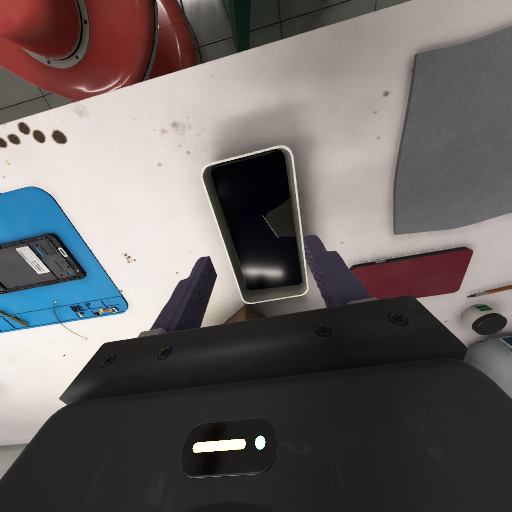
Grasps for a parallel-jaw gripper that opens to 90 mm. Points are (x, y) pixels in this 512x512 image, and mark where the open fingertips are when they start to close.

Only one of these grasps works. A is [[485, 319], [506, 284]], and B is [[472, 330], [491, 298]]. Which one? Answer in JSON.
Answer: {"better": "B", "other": "finger_hits_object"}

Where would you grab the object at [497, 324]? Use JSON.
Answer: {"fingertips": [[458, 326], [498, 303]]}

